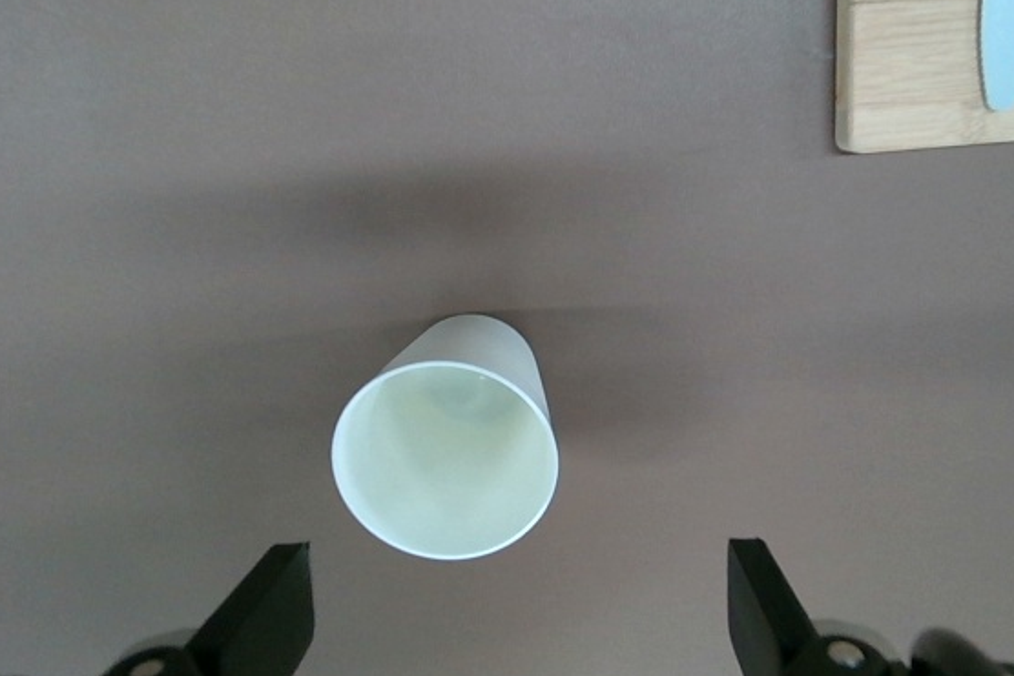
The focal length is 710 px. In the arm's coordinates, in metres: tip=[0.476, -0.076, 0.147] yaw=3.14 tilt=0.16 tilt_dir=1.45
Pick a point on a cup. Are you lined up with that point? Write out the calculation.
Cup: pixel (471, 481)
Spot straight below the gripper: (536, 400)
Offset right in the image ≈ -0.028 m
Offset up in the image ≈ -0.043 m
Image right, in the arm's axes = (cos(yaw), sin(yaw)) = (cos(3.14), sin(3.14)) = (-1.000, 0.002)
Image up, in the arm's axes = (-sin(yaw), cos(yaw)) = (-0.002, -1.000)
Move = offset right × image right + offset up × image up = -0.028 × (-1.000, 0.002) + (-0.043) × (-0.002, -1.000) = (0.028, 0.043) m
Target = tip + move = (0.476, -0.076) + (0.028, 0.043) = (0.504, -0.033) m
Length of the move = √(0.028² + 0.043²) = 0.051 m
Lined up (within 0.02 m)? 0.051 ≥ 0.02, so no
